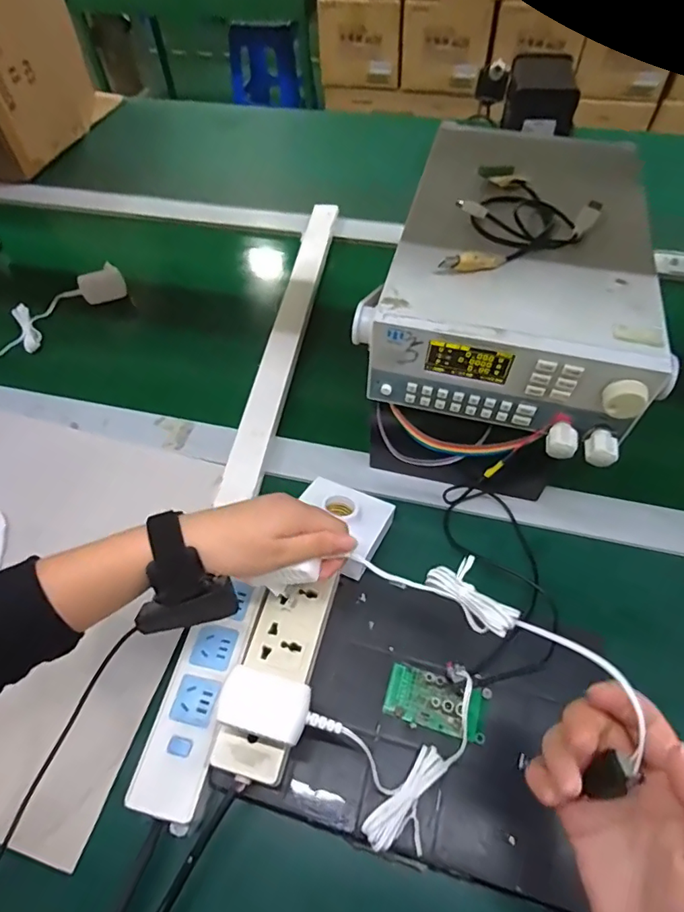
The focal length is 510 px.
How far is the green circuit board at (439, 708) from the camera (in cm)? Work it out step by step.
Edges: (386, 689), (482, 714)
Physical size ~ 7.9 cm
Size in the image = sqrt((482 - 386)**2 + (714 - 689)**2) = 99 px
Distance from the camera = focal length * physical size / size in the image = 510 * 7.9 / 99 = 40.7 cm
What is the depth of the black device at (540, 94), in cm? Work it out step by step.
Edges: (556, 54), (556, 135)
Physical size ~ 13.5 cm
Size in the image = 135 - 54 = 81 px
Distance from the camera = focal length * physical size / size in the image = 510 * 13.5 / 81 = 85.0 cm
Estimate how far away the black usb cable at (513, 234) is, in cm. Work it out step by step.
Edges: (437, 266), (601, 215)
Physical size ~ 14.9 cm
Size in the image = sqrt((601 - 437)**2 + (266 - 215)**2) = 172 px
Distance from the camera = focal length * physical size / size in the image = 510 * 14.9 / 172 = 44.2 cm
